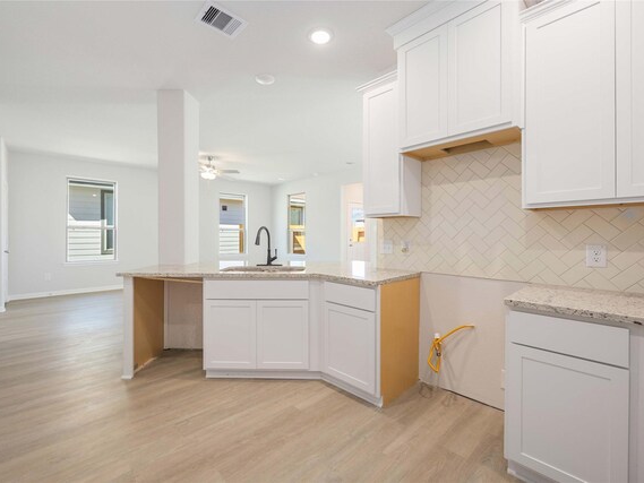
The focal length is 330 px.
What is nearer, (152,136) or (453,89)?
(453,89)

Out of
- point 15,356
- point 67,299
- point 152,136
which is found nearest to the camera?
point 15,356

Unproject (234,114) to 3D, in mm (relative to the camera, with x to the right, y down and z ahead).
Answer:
(-1048, -1522, 3914)

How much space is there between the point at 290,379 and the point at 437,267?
1440mm

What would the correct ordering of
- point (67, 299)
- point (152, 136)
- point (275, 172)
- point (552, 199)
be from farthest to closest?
point (275, 172)
point (67, 299)
point (152, 136)
point (552, 199)

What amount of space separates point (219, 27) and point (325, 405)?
106 inches

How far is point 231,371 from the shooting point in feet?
8.57

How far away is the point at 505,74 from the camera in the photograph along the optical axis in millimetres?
1829

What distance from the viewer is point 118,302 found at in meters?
5.53

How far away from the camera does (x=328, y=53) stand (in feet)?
8.58

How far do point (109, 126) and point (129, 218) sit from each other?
303cm

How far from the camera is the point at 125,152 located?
5.62m

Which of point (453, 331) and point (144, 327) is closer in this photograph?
point (453, 331)

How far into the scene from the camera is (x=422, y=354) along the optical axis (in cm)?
253

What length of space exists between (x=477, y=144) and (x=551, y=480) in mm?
1907

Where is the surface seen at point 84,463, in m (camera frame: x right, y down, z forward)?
(-1.19, 1.11, 1.62)

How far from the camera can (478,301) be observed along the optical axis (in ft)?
7.44

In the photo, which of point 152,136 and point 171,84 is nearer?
point 171,84

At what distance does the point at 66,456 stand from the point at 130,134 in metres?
4.21

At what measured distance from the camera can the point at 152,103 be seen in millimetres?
3600

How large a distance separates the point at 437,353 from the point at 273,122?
130 inches

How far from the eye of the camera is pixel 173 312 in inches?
128

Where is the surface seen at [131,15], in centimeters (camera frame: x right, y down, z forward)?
(-127, -151, 217)
